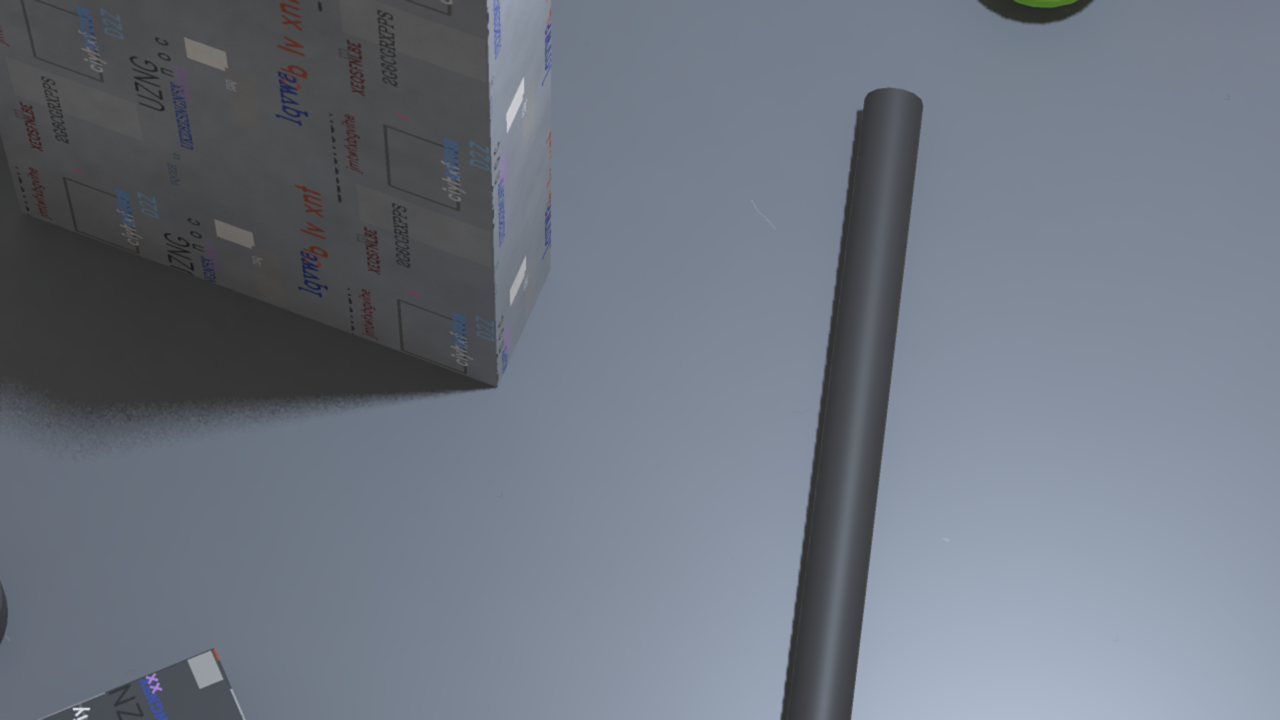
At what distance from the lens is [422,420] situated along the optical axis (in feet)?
5.320

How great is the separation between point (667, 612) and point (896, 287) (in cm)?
16.6

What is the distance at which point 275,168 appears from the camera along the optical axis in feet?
5.000

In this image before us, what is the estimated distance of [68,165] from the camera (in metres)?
1.596

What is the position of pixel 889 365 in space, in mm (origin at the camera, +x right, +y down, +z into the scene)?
(101, 2, 1615)

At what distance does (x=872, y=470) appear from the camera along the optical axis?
159.3 cm

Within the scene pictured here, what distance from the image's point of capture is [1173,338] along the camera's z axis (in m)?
1.644

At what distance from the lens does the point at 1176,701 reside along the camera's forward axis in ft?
5.174

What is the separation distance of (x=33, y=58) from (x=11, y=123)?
67 millimetres

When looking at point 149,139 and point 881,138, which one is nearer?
point 149,139

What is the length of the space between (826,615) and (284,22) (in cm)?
33.2

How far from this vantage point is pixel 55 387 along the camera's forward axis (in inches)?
63.95

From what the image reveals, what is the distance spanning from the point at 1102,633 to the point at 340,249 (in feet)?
1.114

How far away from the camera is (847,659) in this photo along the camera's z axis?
155.7 centimetres

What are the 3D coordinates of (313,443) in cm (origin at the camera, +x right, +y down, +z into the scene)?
(-13.3, 3.4, 161.6)

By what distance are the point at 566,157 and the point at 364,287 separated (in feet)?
0.420

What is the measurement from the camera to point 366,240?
1550 mm

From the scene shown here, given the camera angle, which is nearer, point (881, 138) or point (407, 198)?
point (407, 198)

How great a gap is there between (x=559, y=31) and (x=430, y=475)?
0.213 m

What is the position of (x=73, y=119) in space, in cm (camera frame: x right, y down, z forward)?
(-22.1, -9.4, 155.5)
